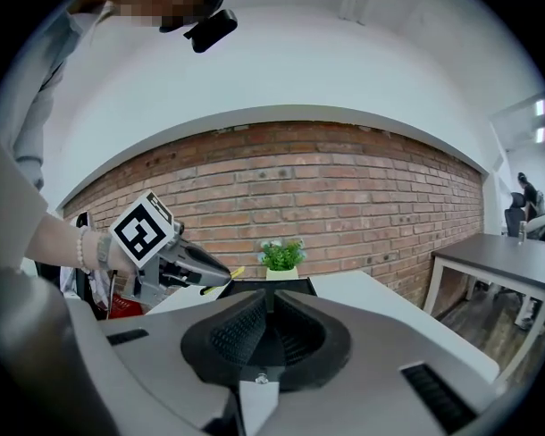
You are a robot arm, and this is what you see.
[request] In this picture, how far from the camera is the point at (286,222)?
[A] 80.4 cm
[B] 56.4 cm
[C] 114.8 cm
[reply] [B]
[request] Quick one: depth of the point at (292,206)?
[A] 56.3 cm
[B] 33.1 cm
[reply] [A]
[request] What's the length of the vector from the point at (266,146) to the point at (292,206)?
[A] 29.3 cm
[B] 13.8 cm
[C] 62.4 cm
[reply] [A]
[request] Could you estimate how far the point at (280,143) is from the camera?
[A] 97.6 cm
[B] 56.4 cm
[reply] [B]
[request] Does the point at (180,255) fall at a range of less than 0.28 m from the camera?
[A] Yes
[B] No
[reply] [A]
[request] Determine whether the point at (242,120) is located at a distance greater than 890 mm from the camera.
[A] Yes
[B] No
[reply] [B]
